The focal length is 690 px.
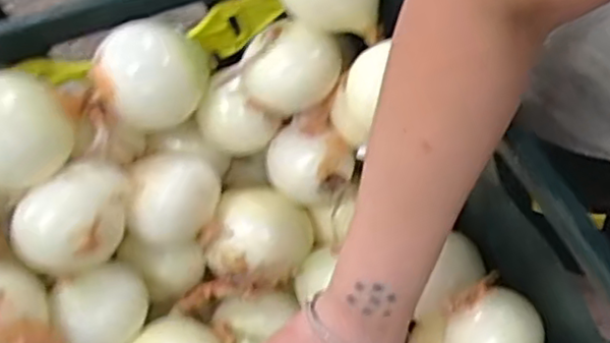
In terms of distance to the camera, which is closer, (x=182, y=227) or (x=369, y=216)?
(x=369, y=216)

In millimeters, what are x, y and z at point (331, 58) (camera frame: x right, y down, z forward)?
(21, -85, 521)

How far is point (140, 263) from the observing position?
0.560 metres

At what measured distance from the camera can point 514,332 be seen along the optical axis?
0.472 m

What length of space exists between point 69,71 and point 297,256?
0.742ft

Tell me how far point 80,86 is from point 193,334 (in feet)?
0.660

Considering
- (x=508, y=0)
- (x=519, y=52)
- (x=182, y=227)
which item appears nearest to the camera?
(x=508, y=0)

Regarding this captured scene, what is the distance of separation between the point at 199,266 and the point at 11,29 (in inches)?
8.78

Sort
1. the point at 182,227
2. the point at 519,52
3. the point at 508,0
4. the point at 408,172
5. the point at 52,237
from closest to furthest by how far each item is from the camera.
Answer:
the point at 508,0 → the point at 519,52 → the point at 408,172 → the point at 52,237 → the point at 182,227

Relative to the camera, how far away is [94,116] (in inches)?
20.64

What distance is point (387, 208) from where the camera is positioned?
39.3 cm

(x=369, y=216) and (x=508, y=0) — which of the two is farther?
(x=369, y=216)

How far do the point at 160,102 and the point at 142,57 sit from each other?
0.036 m

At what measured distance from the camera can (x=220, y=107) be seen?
551mm

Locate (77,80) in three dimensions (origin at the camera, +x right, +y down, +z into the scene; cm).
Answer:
(-16.6, -6.9, 55.1)

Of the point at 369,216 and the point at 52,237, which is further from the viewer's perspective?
the point at 52,237

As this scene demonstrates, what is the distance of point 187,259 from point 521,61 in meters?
0.335

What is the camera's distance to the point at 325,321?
44.7cm

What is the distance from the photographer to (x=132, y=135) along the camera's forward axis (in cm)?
54.0

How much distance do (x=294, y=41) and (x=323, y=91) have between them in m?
0.048

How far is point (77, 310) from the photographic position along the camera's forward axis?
52.0cm

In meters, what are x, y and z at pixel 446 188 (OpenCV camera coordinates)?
(0.079, 0.010, 0.375)

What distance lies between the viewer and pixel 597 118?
53.8cm
